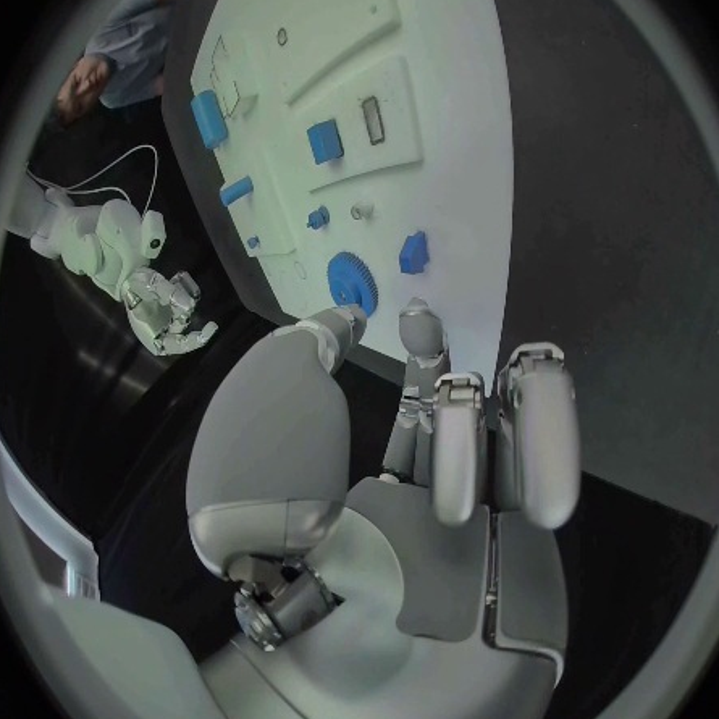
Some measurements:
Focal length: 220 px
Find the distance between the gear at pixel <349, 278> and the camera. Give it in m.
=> Approx. 0.209 meters.
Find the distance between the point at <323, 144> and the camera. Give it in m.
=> Approx. 0.121 meters.
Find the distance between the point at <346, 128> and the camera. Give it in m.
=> Approx. 0.119 meters.
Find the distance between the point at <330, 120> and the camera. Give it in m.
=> Approx. 0.120 meters.
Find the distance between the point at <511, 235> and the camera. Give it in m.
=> Approx. 0.104 meters.
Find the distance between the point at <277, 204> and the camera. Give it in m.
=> Approx. 0.225 meters.
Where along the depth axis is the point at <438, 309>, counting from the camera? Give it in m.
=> Approx. 0.174 meters.
